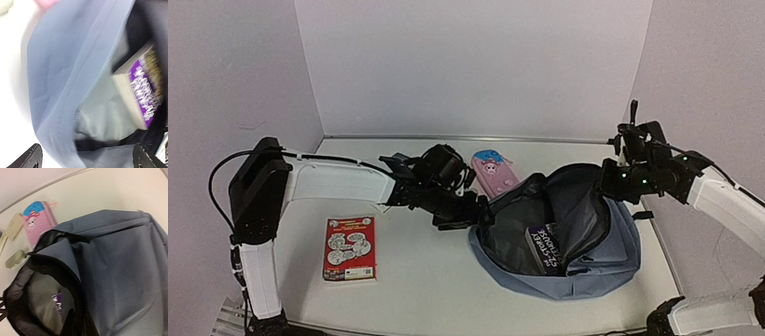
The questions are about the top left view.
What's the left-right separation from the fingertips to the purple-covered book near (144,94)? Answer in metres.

Right: 0.097m

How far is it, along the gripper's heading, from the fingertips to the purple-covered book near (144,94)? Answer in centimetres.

Roughly 13.2cm

